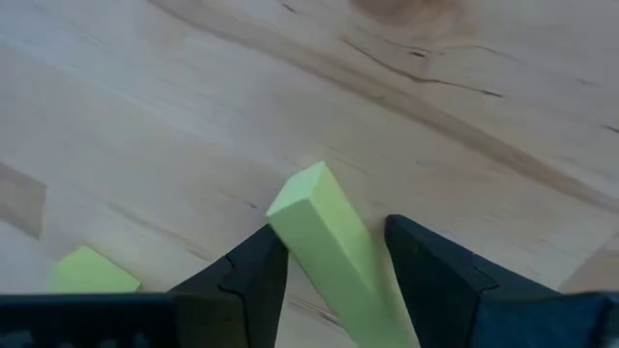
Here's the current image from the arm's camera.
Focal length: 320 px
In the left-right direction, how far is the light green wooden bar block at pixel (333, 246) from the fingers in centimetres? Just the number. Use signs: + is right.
-0.6

